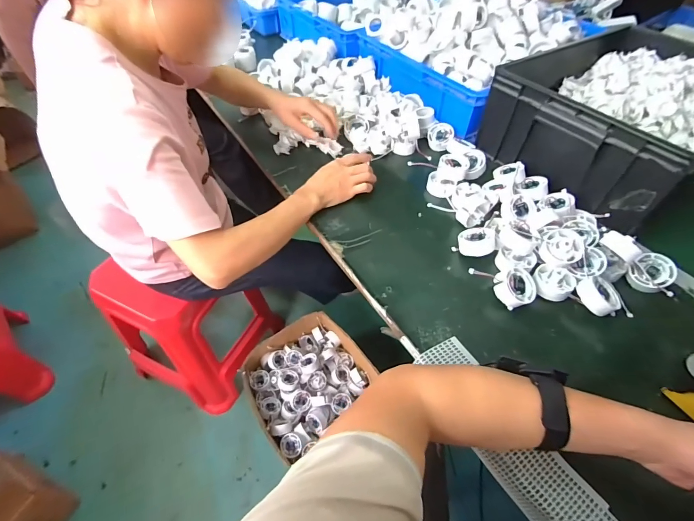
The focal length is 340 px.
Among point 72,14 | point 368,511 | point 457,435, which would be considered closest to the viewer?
point 368,511

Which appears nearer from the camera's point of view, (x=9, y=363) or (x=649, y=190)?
(x=649, y=190)

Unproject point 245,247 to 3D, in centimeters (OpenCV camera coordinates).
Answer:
(-14.8, -2.0, 50.3)

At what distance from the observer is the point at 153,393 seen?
1144mm

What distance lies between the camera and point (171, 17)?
0.486 meters

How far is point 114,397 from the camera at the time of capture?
3.761 feet

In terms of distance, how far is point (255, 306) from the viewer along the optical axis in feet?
3.717

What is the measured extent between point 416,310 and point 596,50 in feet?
2.648

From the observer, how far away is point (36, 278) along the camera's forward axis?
4.633 feet

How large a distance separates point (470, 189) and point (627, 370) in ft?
1.174

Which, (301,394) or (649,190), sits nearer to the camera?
(649,190)

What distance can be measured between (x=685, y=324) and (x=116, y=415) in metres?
1.437

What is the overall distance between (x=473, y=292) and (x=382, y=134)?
0.409 meters

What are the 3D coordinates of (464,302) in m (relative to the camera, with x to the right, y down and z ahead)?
(0.175, 0.062, 0.513)

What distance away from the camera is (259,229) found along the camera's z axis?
52.4 cm

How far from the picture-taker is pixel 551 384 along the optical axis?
328mm

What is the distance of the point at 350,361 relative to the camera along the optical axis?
1.049m

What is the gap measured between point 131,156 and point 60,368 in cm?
132.1

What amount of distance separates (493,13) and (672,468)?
0.864 m

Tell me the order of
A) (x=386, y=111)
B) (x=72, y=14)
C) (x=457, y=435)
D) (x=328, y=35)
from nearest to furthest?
(x=457, y=435) < (x=72, y=14) < (x=386, y=111) < (x=328, y=35)

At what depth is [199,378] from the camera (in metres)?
0.997

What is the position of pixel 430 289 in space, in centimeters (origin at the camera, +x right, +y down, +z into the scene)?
(12.8, 4.4, 53.0)
